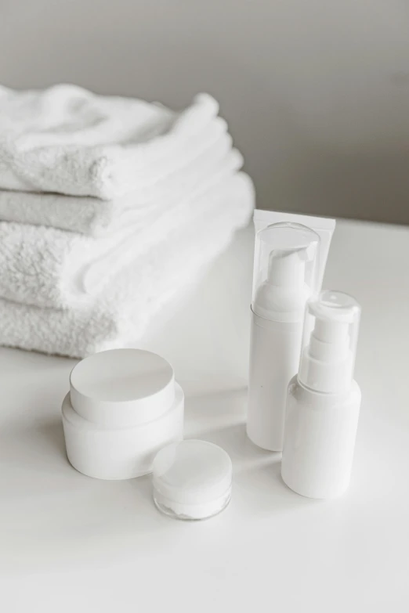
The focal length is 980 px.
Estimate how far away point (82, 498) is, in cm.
54.3
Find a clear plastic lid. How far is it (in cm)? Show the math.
Pixel: (330, 342)
Edges: (323, 391), (335, 291)
Size in pixels = sqrt((335 - 323)^2 + (391 - 291)^2) = 101 px
Actual size: about 5.3 cm
Depth = focal length * actual size / size in pixels = 980 * 5.3 / 101 = 51.4 cm
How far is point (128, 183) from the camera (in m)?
0.663
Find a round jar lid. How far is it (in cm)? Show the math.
Pixel: (122, 387)
Edges: (70, 391), (174, 384)
Size in pixels = sqrt((174 - 70)^2 + (391 - 384)^2) = 104 px
Actual size: about 5.8 cm
Depth = focal length * actual size / size in pixels = 980 * 5.8 / 104 = 54.7 cm
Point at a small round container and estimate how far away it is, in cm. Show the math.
Pixel: (121, 413)
Edges: (90, 476), (150, 352)
Size in pixels = sqrt((150 - 90)^2 + (476 - 352)^2) = 138 px
Actual size: about 7.7 cm
Depth = focal length * actual size / size in pixels = 980 * 7.7 / 138 = 54.7 cm
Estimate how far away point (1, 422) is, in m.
0.608
